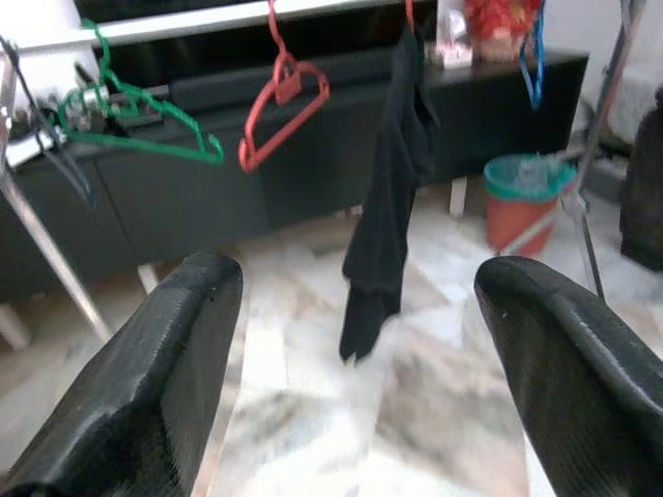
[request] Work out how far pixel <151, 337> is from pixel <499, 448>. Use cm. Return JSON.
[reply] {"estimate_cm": 92.8}
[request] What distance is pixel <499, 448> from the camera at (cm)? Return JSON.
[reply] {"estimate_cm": 82.8}
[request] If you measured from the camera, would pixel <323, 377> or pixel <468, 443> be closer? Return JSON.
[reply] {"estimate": "pixel <468, 443>"}
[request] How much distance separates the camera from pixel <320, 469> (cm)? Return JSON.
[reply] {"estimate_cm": 82.6}
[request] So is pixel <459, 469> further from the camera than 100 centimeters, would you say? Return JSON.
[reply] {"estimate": false}
